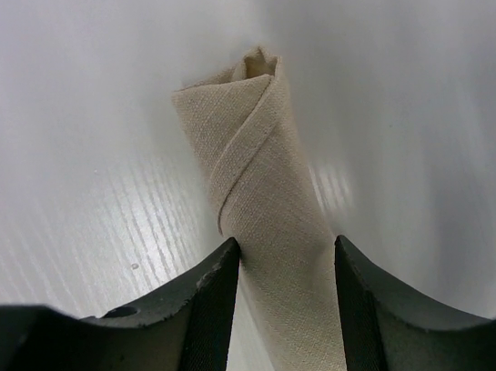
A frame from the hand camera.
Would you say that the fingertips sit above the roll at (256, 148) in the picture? No.
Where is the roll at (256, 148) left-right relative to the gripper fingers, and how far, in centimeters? It's 1.1 cm to the left.
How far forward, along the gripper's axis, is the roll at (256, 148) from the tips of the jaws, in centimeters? Roughly 2.5 cm.
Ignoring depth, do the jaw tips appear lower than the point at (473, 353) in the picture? No.
